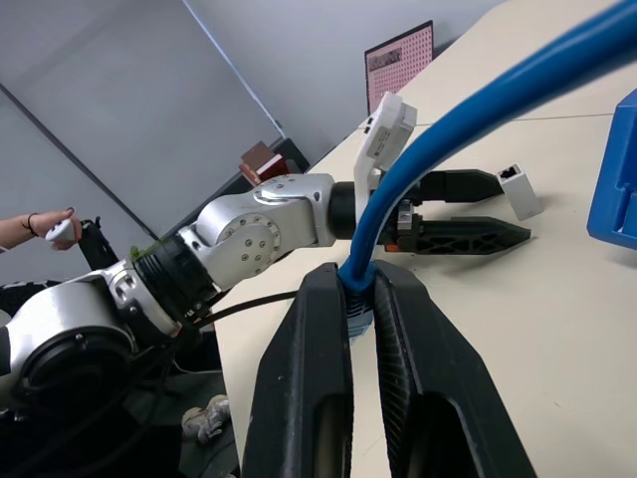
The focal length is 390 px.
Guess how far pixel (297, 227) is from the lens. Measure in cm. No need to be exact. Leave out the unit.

29

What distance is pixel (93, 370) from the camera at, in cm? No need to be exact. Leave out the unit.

24

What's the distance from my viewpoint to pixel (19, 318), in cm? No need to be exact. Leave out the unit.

24

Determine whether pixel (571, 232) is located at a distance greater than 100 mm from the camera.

Yes

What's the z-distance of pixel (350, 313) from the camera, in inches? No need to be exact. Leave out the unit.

4

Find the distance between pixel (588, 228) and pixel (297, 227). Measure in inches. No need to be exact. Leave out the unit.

7

